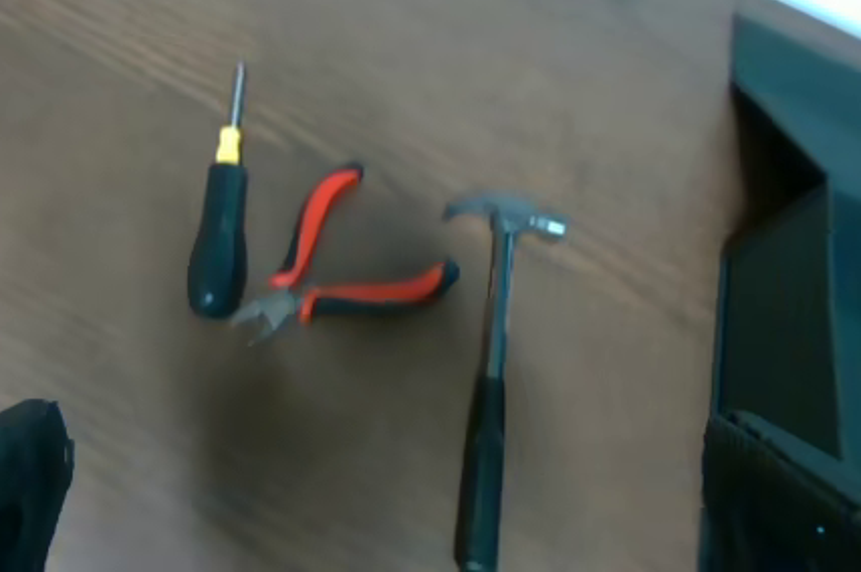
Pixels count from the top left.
Camera's view: is rightward or leftward the way to push the hammer at (x=513, y=216) so it ends up touching the screwdriver at (x=216, y=262)?
=> leftward
Someone named the side of the hammer at (x=513, y=216) that the screwdriver at (x=216, y=262) is on and got it right. Which side did they name, right or left?
=> left
